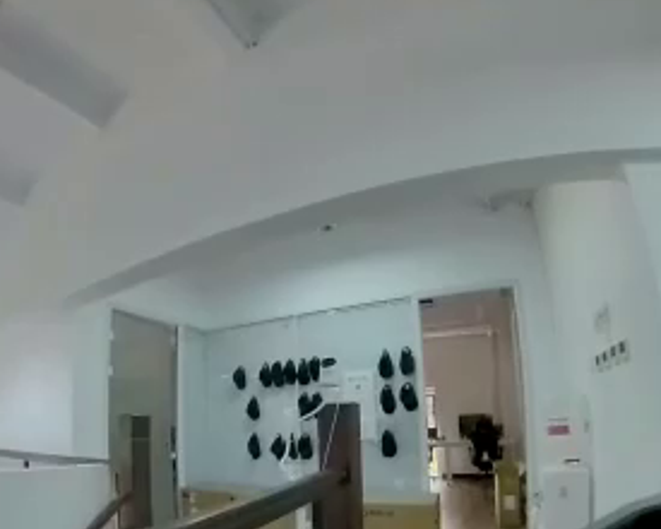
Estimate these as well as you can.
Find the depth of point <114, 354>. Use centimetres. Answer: The depth is 300.6 centimetres.
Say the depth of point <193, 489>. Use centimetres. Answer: The camera is 306.1 centimetres from point <193, 489>.
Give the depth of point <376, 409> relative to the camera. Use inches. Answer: 120.4 inches from the camera.
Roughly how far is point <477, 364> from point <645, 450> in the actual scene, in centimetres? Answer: It's about 474.5 centimetres.
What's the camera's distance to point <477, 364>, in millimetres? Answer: 5525 millimetres or so.
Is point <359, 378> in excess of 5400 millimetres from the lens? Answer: No
